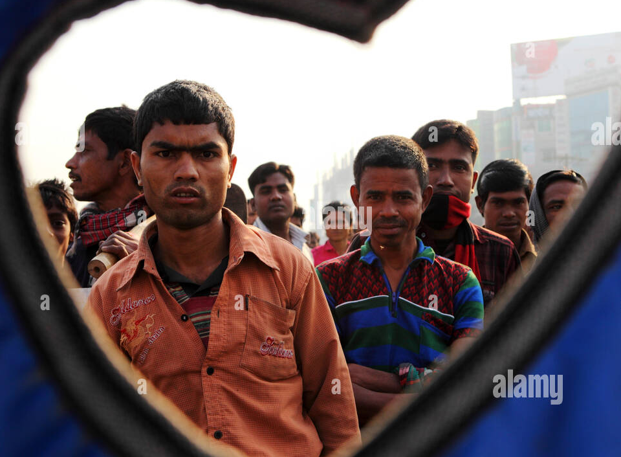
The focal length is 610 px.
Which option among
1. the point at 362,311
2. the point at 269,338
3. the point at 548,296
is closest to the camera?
the point at 548,296

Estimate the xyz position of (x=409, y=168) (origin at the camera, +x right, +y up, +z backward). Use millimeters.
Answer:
(321, 193, -1974)

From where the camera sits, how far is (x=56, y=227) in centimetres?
308

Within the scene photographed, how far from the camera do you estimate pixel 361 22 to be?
775mm

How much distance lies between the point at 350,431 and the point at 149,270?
24.5 inches

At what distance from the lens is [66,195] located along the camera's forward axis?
3.14 m

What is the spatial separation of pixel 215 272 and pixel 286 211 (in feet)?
8.15

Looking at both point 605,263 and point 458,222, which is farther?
point 458,222

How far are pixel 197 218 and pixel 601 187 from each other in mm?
991

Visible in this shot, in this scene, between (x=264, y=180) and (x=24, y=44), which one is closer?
(x=24, y=44)

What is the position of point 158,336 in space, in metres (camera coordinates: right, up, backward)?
(-0.34, -0.24, -1.38)

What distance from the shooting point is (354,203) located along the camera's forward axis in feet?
7.05

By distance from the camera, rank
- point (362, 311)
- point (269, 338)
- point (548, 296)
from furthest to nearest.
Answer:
point (362, 311) → point (269, 338) → point (548, 296)

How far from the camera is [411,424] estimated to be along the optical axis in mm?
724

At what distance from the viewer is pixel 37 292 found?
0.77m

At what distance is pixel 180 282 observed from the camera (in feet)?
4.95

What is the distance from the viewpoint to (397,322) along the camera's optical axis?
185 cm

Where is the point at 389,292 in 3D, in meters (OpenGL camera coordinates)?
(0.25, -0.20, -1.90)

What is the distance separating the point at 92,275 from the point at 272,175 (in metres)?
2.27

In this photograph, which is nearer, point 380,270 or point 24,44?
point 24,44

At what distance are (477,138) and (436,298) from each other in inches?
40.2

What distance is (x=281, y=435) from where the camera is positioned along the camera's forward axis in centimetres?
133

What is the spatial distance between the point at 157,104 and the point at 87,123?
82 centimetres
